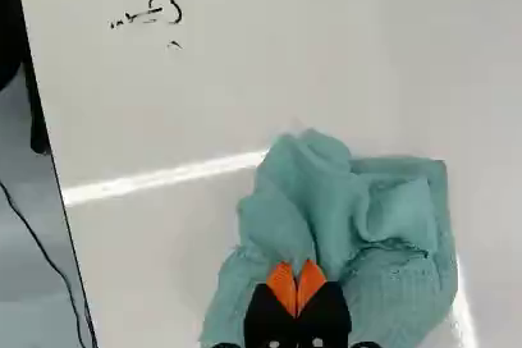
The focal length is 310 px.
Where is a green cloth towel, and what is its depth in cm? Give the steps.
Location: (367, 218)
Edge pixels: (241, 238), (456, 291)
Apparent size = √((456 - 241)² + (291 - 238)²) = 221 px
Physical size ≈ 14.9 cm
Distance from the camera = focal length × physical size / apparent size = 310 × 14.9 / 221 = 20.9 cm
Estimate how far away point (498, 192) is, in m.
0.254
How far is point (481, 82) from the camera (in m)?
0.253
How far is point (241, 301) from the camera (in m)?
0.192
